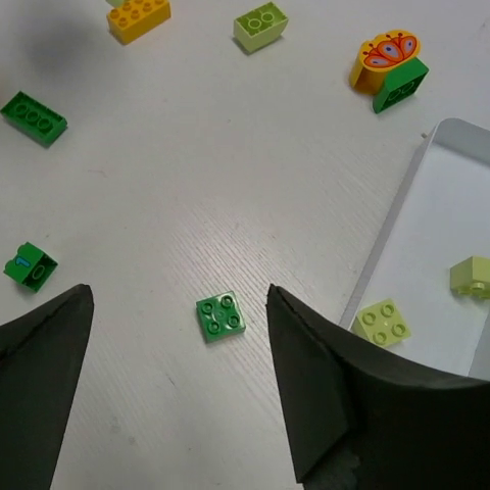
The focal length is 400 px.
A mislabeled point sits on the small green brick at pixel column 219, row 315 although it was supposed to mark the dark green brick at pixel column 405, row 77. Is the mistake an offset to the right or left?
Left
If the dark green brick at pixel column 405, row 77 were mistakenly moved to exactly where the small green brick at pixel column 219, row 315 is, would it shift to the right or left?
Left
